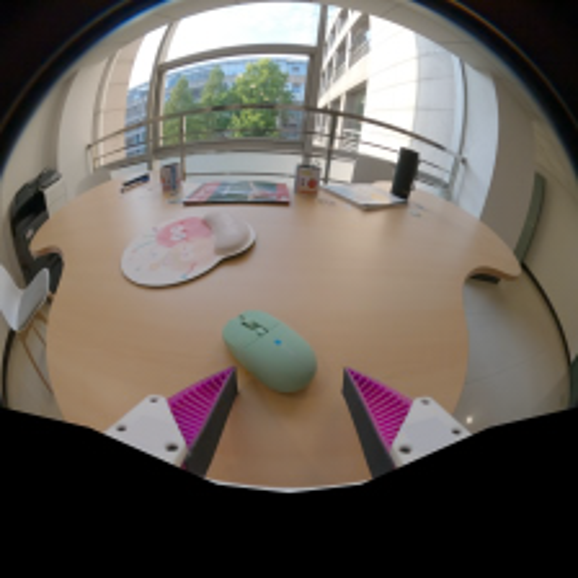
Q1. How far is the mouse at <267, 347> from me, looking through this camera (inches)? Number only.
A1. 7.6

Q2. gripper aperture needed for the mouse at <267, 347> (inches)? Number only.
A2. 2.0

